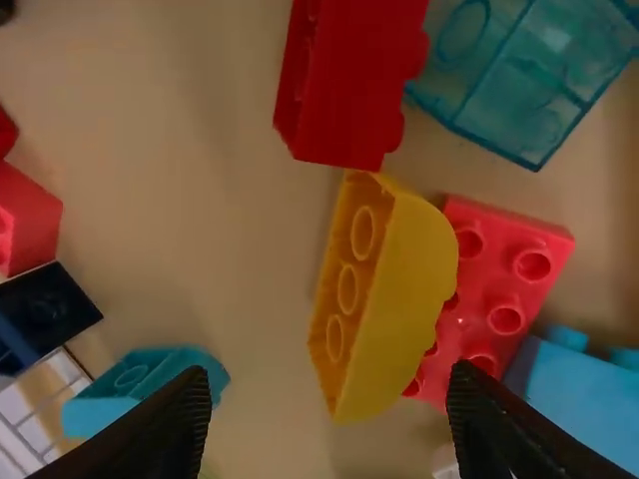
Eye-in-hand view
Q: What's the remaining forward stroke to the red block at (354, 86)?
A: Roughly 9 mm.
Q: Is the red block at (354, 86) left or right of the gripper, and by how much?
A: From here, 5 mm right.
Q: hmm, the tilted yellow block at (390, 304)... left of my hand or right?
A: The tilted yellow block at (390, 304)? right.
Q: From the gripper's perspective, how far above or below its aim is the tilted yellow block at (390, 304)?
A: 23 mm up in the tool frame.
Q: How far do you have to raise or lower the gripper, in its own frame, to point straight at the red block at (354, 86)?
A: Move the gripper 67 mm up.
